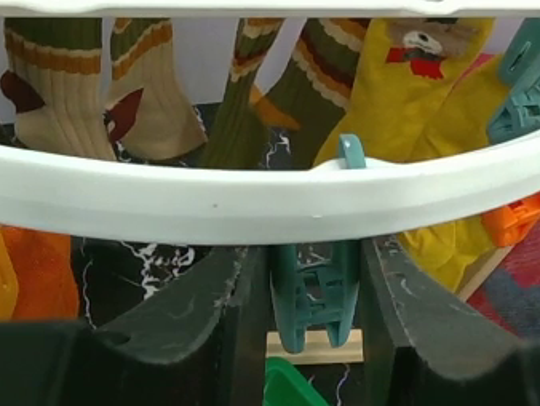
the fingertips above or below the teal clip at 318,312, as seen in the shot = above
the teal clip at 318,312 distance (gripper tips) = 0.020 meters
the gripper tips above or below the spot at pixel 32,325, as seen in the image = above
